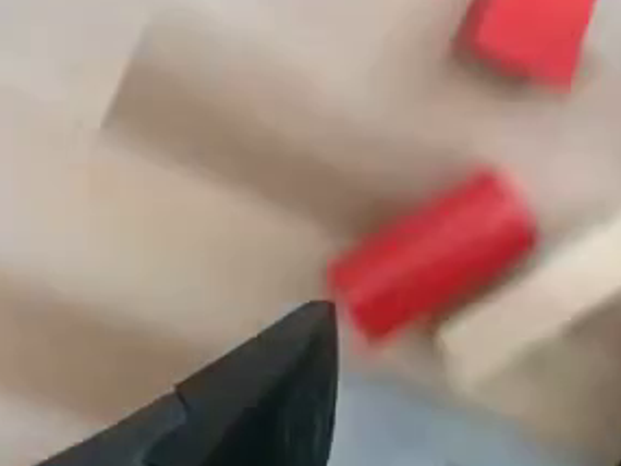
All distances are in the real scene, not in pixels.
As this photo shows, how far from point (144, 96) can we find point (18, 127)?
1.38 inches

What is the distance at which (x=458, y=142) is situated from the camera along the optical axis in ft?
0.717

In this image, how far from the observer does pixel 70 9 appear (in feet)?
0.665

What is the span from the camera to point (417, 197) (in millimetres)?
224

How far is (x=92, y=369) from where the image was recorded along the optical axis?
0.792ft

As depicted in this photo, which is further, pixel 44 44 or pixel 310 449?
pixel 44 44

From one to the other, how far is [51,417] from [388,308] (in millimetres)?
118

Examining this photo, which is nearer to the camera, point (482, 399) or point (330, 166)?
point (330, 166)

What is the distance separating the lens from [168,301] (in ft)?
0.768

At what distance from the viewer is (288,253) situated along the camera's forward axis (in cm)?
23.0

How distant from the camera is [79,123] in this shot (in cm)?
21.4

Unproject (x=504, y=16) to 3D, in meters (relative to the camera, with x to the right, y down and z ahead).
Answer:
(0.054, -0.060, 0.188)

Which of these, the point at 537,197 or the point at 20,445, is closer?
the point at 537,197

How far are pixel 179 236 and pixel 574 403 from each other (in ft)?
0.506

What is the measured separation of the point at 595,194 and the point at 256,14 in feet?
0.405

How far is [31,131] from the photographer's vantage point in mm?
214

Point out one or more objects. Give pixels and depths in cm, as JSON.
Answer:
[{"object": "red block", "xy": [432, 253], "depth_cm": 20.6}, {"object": "tan block", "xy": [545, 299], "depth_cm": 22.5}]

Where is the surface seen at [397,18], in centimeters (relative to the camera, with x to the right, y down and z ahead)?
(2.6, -6.3, 20.5)
